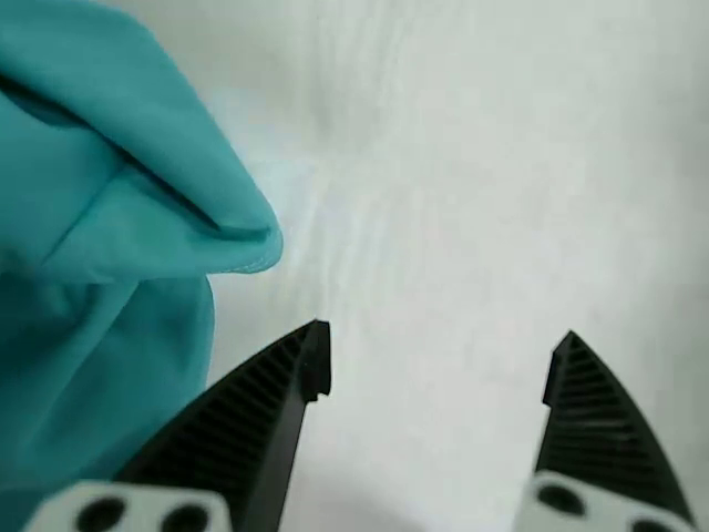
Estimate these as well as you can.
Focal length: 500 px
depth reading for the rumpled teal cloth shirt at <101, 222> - 129 mm
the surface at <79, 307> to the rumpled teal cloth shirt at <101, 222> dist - 26 mm
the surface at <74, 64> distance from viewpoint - 131 mm
